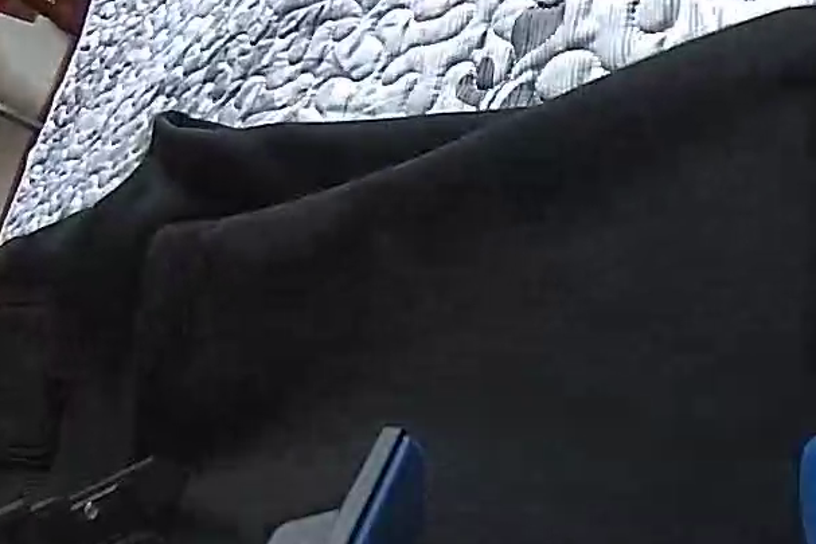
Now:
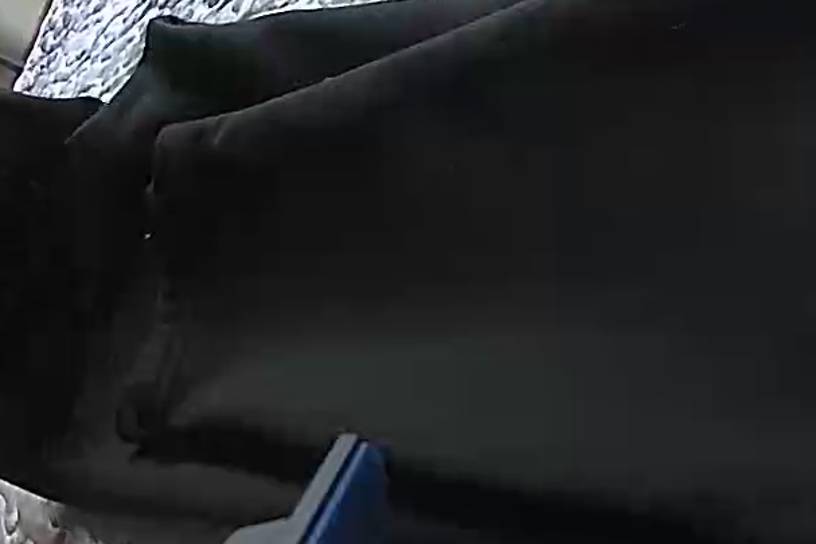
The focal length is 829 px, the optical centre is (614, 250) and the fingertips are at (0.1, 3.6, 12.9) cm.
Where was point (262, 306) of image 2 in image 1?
[256, 409]
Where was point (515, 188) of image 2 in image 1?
[484, 316]
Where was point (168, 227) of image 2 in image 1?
[163, 326]
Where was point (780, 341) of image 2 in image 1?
[716, 470]
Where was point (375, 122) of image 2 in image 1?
[355, 238]
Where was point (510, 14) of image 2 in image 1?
[480, 135]
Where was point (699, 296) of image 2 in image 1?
[644, 426]
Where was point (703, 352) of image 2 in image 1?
[646, 479]
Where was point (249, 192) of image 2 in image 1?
[238, 297]
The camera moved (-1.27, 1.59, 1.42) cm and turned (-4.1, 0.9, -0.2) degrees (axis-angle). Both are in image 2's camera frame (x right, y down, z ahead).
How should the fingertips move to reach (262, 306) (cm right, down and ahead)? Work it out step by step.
Same point in image 1: (256, 409)
Lens distortion: too large to triangulate
Estimated depth ≈ 23.6 cm
Right of the camera ≈ -10.7 cm
Down from the camera ≈ 1.7 cm
From the fingertips = (right, down, depth) - fingertips = (-10.7, 1.7, 23.6) - (0.1, 3.6, 12.9) = (-10.8, -1.9, 10.7) cm
Between the fingers? no
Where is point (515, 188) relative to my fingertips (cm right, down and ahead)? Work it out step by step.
Same point in image 1: (484, 316)
Lens distortion: small
Corrected for the turn = (484, 316) rotated by (4.1, -0.9, 0.2) degrees = (471, 256)
Shift in y = 256 - 188 = 68 px
Pixels from centre = 256 - 250 = 6 px
Depth = (focal length · move down - pixels from centre · move ahead) / shift = (829 · 1.59 - 6 · 1.42) / 68 = (1318.11 - 8.52) / 68 = 1309.59 / 68 = 19.3 cm
Right of the camera = (x - centre x) · depth / focal length = (515 - 614) · 19.3 / 829 = -2.3 cm
Down from the camera = (y - centre y) · depth / focal length = (188 - 250) · 19.3 / 829 = -1.4 cm
From the fingertips = (right, down, depth) - fingertips = (-2.3, -1.4, 19.3) - (0.1, 3.6, 12.9) = (-2.4, -5.0, 6.4) cm
Between the fingers? no
